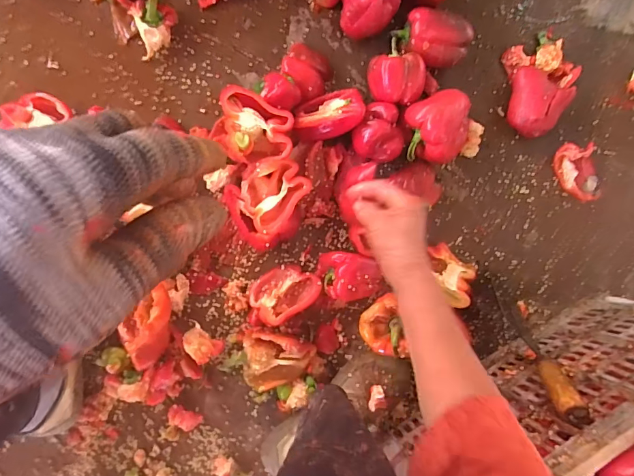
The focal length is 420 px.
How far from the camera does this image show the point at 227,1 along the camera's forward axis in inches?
25.44

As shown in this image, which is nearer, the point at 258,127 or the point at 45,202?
the point at 45,202

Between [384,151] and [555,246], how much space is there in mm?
358

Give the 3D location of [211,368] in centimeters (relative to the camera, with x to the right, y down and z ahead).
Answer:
(-15.7, 19.5, 63.1)

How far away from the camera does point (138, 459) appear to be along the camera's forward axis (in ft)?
2.03

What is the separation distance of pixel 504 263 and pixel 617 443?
336mm

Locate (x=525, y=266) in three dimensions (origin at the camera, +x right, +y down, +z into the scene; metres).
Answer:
(0.359, 0.050, 0.730)

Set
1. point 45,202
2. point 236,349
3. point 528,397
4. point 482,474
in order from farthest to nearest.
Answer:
point 236,349 > point 528,397 > point 482,474 > point 45,202

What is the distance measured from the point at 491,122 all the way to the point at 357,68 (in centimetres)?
24.2

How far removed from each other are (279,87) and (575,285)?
0.60 metres

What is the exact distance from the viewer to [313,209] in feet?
2.11

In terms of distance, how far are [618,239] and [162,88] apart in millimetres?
801

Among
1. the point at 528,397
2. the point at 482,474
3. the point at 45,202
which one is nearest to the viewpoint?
the point at 45,202

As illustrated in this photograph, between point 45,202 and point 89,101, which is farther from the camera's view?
point 89,101

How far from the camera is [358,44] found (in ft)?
2.24

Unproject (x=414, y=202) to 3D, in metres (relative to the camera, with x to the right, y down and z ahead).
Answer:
(0.109, -0.039, 0.471)

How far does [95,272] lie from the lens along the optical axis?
13.2cm

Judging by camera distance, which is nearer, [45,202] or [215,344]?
[45,202]

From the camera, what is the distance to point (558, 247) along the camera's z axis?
74.0cm

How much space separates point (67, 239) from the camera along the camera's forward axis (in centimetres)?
12.5

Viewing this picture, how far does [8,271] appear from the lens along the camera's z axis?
0.12 metres

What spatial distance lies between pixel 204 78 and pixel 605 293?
0.76 m

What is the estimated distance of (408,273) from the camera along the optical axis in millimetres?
426
